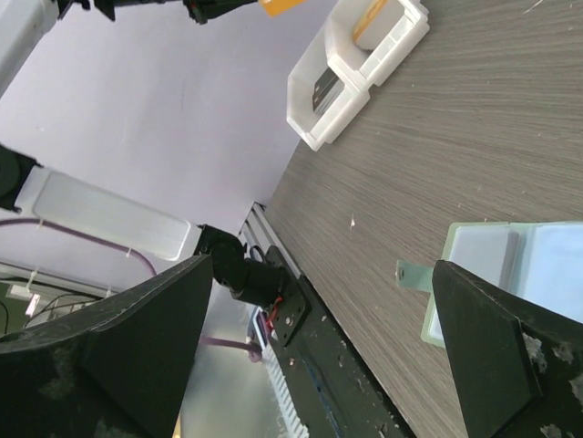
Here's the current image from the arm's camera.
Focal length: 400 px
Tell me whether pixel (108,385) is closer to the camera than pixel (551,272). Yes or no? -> yes
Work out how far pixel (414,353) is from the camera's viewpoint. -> 325 millimeters
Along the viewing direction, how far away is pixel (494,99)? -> 347 millimeters
